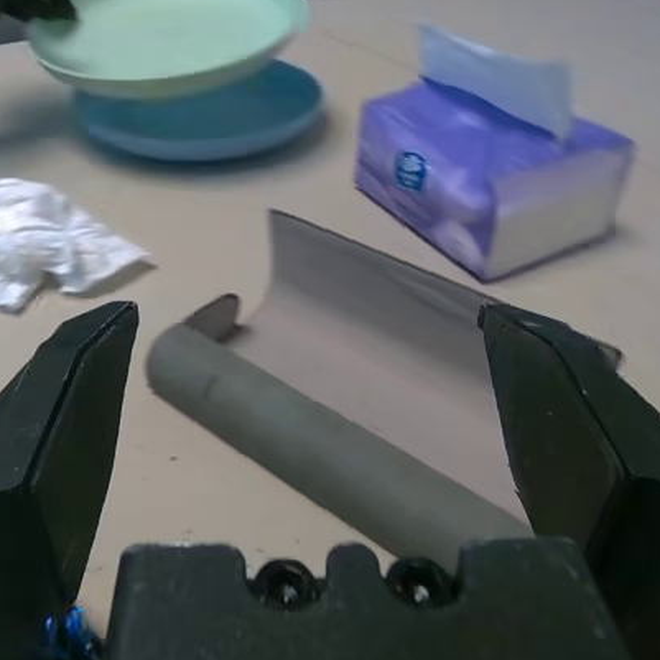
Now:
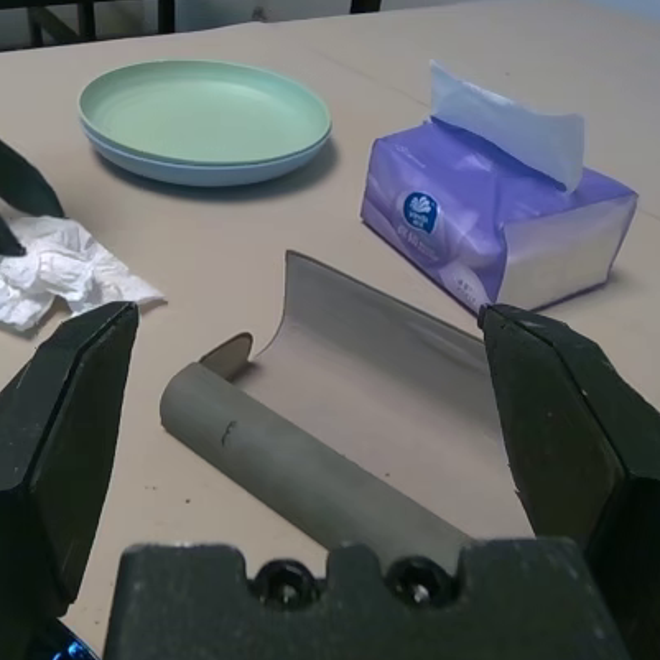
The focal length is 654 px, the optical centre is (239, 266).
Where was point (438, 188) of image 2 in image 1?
[428, 147]
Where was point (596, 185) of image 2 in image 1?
[590, 135]
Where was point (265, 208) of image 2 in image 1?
[258, 178]
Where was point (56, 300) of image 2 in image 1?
[42, 277]
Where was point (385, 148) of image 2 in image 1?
[376, 111]
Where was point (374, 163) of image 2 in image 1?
[365, 127]
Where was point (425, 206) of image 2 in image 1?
[415, 165]
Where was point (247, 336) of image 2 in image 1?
[233, 297]
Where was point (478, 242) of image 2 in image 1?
[468, 197]
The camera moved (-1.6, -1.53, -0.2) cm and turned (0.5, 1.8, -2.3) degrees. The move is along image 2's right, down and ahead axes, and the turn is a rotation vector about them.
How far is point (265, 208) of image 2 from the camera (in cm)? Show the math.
Match in image 1: (258, 178)
Lens distortion: small
With the camera's turn undone = (258, 178) rotated by (-0.5, -1.8, 2.3) degrees = (241, 184)
Disparity in x = 241 - 265 = -24 px
Pixels from centre = 241 - 239 = 2 px
Depth = (focal length * move right - pixels from centre * move ahead) / disparity = (654 * (-1.6) - 2 * (-0.2)) / (-24) = (-1046.4 - (-0.4)) / (-24) = -1046 / (-24) = 43.6 cm
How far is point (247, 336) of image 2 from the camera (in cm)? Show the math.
Match in image 1: (233, 297)
Lens distortion: small
With the camera's turn undone = (233, 297) rotated by (-0.5, -1.8, 2.3) degrees = (211, 302)
Disparity in x = 211 - 247 = -36 px
Pixels from centre = 211 - 239 = -28 px
Depth = (focal length * move right - pixels from centre * move ahead) / disparity = (654 * (-1.6) - (-28) * (-0.2)) / (-36) = (-1046.4 - 5.6) / (-36) = -1052 / (-36) = 29.2 cm
